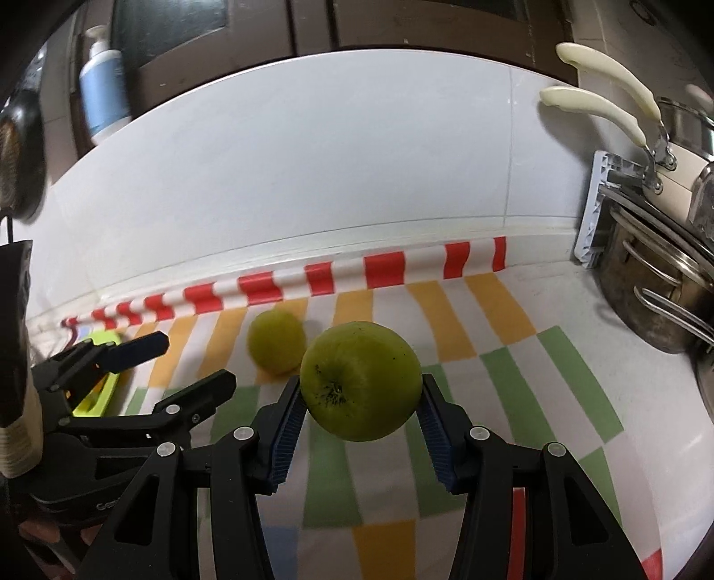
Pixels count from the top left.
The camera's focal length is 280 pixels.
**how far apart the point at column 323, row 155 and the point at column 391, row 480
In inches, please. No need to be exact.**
about 11 in

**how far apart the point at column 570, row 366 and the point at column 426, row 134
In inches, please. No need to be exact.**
about 10 in

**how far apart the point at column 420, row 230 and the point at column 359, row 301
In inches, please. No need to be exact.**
about 4 in

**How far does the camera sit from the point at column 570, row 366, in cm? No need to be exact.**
about 17 cm

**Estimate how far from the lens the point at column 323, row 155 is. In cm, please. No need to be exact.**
about 23 cm

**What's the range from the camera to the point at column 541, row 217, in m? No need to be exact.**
about 0.29 m

